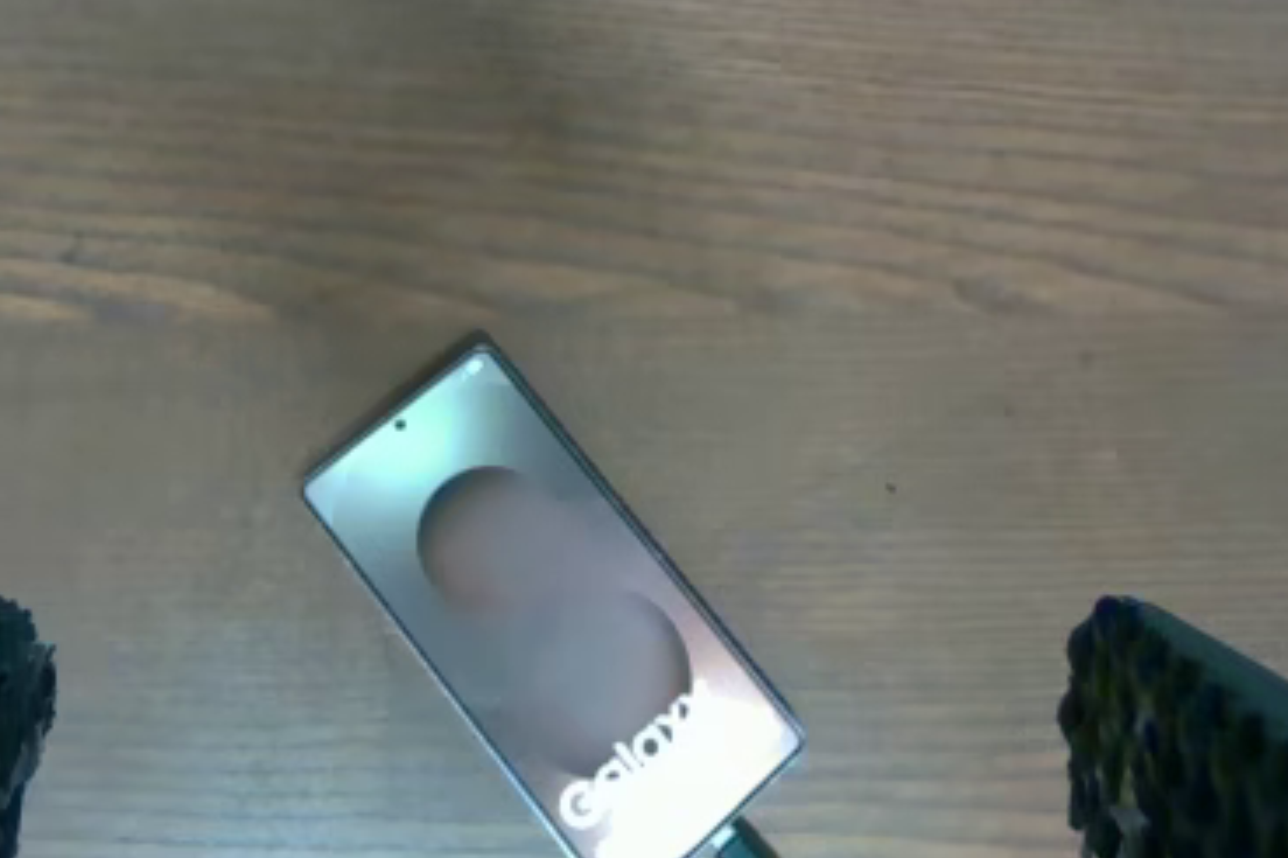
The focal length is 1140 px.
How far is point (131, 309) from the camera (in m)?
0.37
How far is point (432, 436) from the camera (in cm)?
36.4
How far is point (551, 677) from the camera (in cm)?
34.9
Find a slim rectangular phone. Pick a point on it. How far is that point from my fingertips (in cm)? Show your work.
Where the fingertips would meet: at (555, 666), depth ≈ 9.5 cm
Slim rectangular phone: at (638, 730), depth ≈ 34.6 cm
Forward = object depth - fingertip depth = 34.6 - 9.5 = 25.1 cm
Right of the fingertips ≈ 2.3 cm
Down from the fingertips ≈ 10.9 cm
Straight-line distance = √(forward² + right² + down²) = √(25.1² + 2.3² + 10.9²) = 27.5 cm
